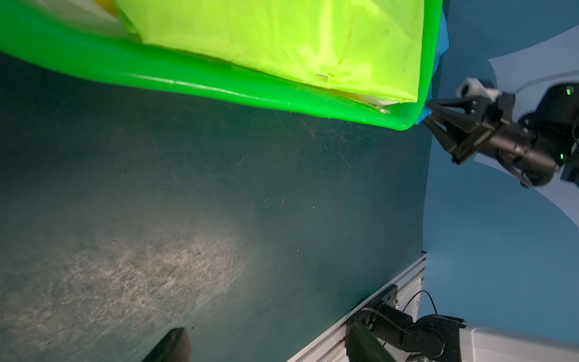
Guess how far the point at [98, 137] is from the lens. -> Maybe 0.148 m.
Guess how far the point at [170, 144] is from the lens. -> Maybe 0.180 m.
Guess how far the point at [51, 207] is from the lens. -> Maybe 0.137 m.
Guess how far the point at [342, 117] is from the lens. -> Maybe 0.168 m.
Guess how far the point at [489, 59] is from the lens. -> Maybe 0.567 m.
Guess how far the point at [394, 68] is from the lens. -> Maybe 0.185 m.
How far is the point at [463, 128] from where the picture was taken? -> I'd say 0.384 m.
